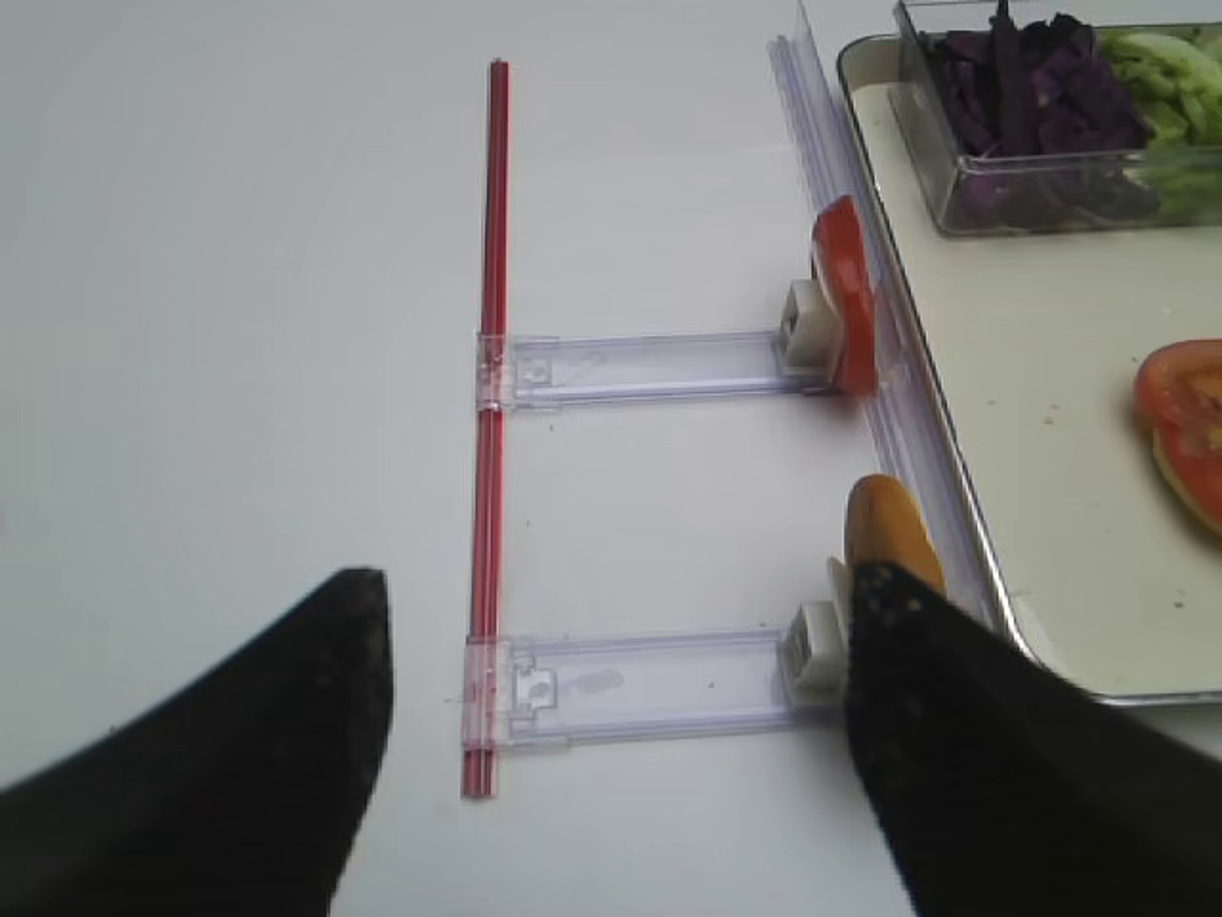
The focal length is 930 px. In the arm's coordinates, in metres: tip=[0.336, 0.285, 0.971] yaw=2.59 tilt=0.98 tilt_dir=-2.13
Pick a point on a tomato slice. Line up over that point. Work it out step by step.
Tomato slice: pixel (842, 272)
Spot straight below the gripper: (604, 888)
Offset right in the image: about 0.094 m
Offset up in the image: about 0.207 m
Image right, in the arm's axes = (cos(yaw), sin(yaw)) = (cos(2.59), sin(2.59)) = (-0.852, 0.524)
Image up, in the arm's axes = (-sin(yaw), cos(yaw)) = (-0.524, -0.852)
Move = offset right * image right + offset up * image up = 0.094 * (-0.852, 0.524) + 0.207 * (-0.524, -0.852) = (-0.189, -0.127) m
New position = tip + move = (0.336, 0.285) + (-0.189, -0.127) = (0.147, 0.158) m
Distance to move = sqrt((-0.189)^2 + (-0.127)^2) = 0.228 m
Lined up before the move (within 0.02 m)? 0.228 >= 0.02, so no
